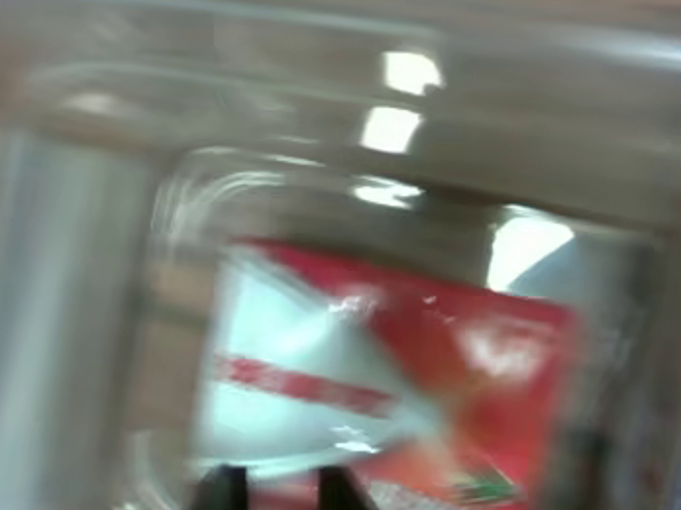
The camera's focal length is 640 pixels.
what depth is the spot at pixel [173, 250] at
~173 mm

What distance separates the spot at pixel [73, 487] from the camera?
~179 mm

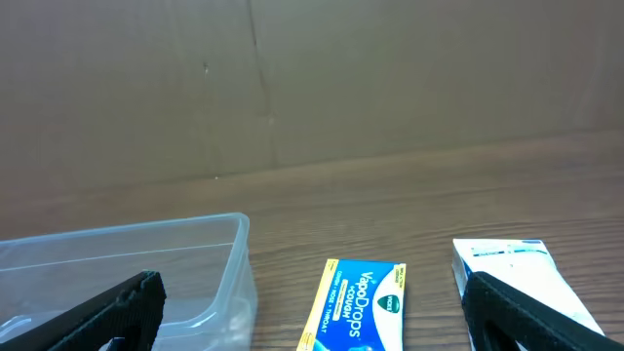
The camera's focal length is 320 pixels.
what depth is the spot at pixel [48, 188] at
~682 mm

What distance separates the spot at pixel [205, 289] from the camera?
~352 mm

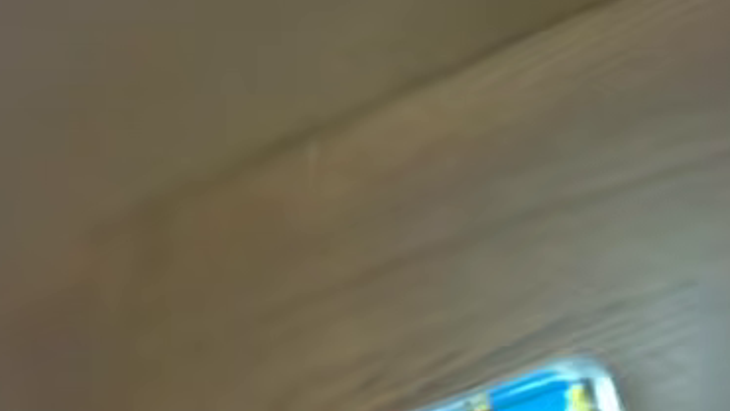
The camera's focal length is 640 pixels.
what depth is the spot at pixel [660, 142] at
~482 mm

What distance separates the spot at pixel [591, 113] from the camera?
~519 mm

